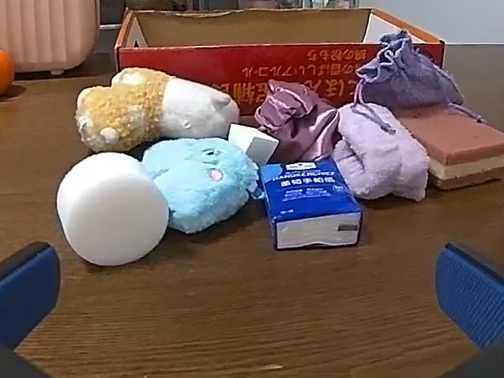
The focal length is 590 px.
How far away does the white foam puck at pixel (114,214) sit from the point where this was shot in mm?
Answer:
About 313 mm.
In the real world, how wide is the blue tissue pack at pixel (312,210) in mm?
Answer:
Roughly 56 mm.
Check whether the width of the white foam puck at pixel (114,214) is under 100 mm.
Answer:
Yes
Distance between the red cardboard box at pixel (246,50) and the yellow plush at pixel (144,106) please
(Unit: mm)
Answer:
Somewhere around 123 mm.
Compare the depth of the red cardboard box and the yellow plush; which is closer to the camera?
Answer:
The yellow plush is nearer.
